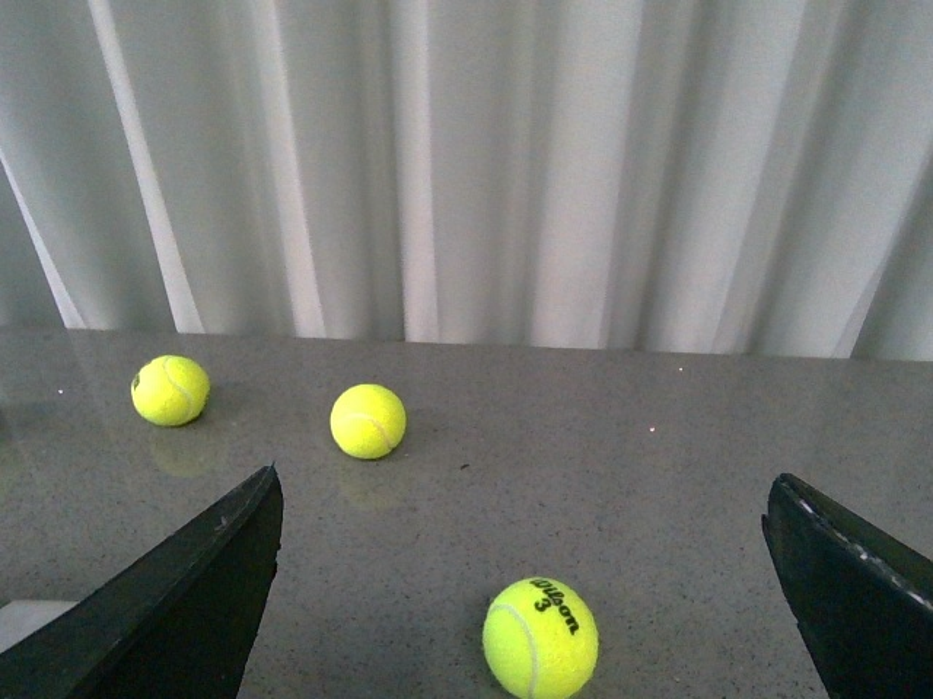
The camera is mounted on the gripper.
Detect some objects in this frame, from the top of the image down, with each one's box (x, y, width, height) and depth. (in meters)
- yellow tennis ball: [131, 355, 79, 72]; 0.538 m
- yellow tennis ball: [331, 384, 76, 75]; 0.500 m
- yellow tennis ball: [483, 577, 116, 122]; 0.313 m

